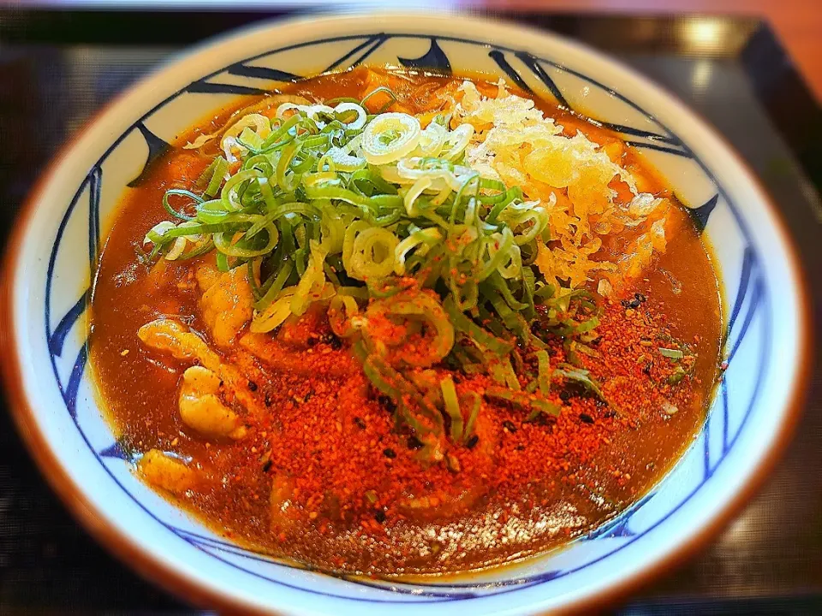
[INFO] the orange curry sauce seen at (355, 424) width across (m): 0.159
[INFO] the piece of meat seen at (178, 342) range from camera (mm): 241
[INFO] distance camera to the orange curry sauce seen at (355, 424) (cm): 22.7
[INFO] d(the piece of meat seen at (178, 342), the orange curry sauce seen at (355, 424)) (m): 0.056
